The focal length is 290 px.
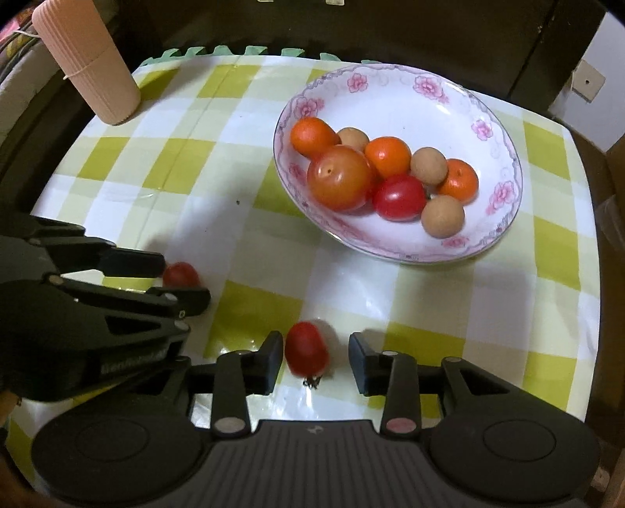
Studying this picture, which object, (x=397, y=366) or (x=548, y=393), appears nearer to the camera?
(x=397, y=366)

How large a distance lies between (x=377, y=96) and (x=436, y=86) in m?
0.054

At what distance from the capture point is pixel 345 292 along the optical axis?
0.613 feet

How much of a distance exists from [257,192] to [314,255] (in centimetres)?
6.6

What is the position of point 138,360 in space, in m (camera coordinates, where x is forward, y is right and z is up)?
(0.088, -0.063, -0.032)

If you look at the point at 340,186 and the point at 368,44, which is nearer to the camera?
the point at 340,186

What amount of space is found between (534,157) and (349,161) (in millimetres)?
199

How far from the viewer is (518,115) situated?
0.692 feet

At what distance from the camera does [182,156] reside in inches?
8.86

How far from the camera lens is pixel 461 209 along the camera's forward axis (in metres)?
0.162

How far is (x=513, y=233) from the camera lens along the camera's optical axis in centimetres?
18.7

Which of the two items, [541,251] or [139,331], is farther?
[541,251]

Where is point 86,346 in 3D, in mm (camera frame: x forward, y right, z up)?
(66, -68, -22)

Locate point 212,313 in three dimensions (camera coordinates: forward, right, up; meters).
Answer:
(0.188, -0.068, -0.029)

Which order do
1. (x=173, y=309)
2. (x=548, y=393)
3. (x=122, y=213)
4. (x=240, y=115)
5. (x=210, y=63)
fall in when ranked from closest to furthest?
(x=173, y=309), (x=548, y=393), (x=122, y=213), (x=240, y=115), (x=210, y=63)

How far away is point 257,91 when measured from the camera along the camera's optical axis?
0.241m

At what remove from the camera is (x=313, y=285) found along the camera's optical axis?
0.190 metres

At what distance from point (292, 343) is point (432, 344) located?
3.67 inches

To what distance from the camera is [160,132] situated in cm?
23.5

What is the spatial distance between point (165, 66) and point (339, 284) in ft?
1.143

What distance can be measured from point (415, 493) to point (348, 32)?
0.335 metres

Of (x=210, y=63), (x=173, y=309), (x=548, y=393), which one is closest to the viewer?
(x=173, y=309)

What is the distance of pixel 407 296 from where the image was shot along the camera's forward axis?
183 millimetres
